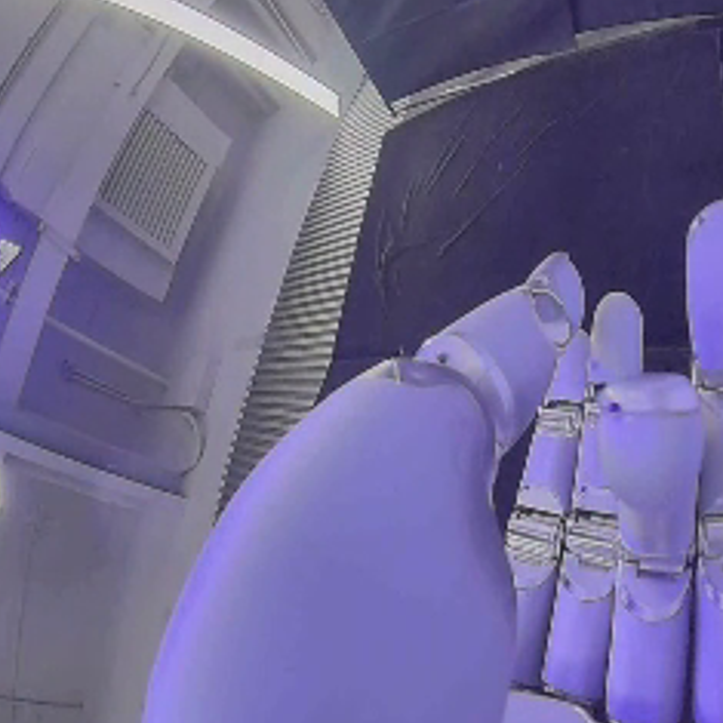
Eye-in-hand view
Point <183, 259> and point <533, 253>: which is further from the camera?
point <183, 259>
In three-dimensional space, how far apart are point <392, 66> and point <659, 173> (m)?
0.9
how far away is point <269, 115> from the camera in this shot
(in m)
2.1
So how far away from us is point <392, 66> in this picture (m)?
1.3
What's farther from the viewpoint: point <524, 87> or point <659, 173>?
point <524, 87>
